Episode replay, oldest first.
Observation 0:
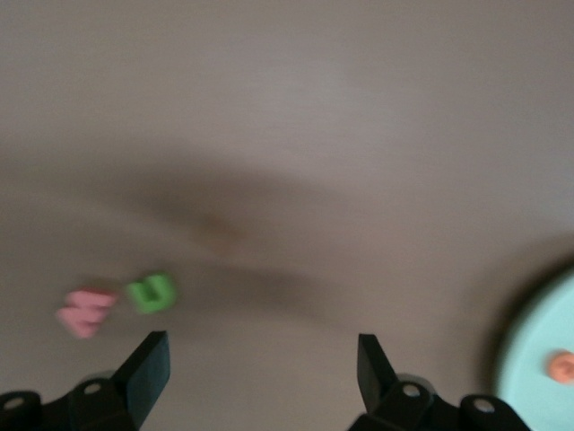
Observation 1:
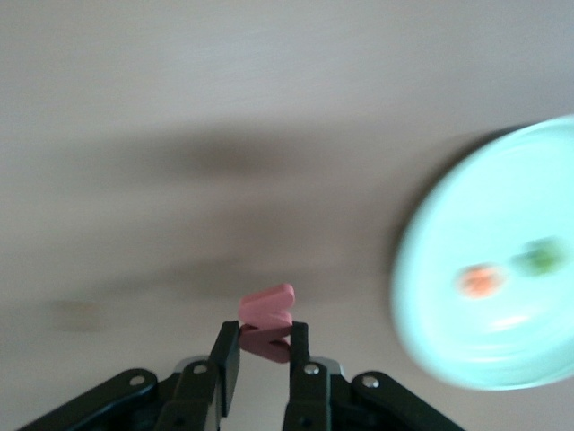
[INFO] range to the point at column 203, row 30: 19.5 centimeters.
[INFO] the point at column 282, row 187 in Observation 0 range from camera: 23.3 centimeters.
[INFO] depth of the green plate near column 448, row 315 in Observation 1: 26.0 centimeters.
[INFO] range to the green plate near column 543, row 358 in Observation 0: 26.7 centimeters.
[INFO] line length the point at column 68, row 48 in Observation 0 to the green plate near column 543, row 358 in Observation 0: 39.7 centimeters.
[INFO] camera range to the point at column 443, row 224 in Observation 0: 24.7 centimeters.
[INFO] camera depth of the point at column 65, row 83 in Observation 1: 19.5 centimeters.
